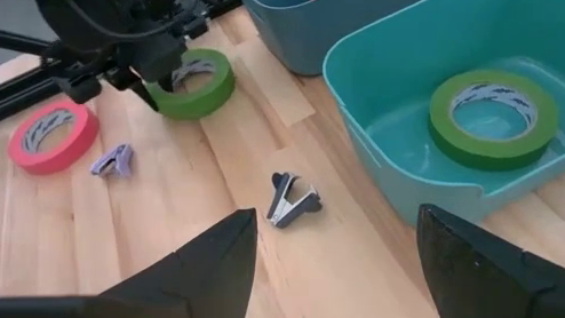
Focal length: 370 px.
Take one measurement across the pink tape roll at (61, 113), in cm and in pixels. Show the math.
Actual size ≈ 11.4 cm
Edges: (23, 169), (85, 106)
Size in pixels = √((85 − 23)² + (169 − 106)²) = 88 px
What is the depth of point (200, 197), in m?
0.42
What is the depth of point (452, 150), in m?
0.37
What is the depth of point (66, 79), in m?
0.40
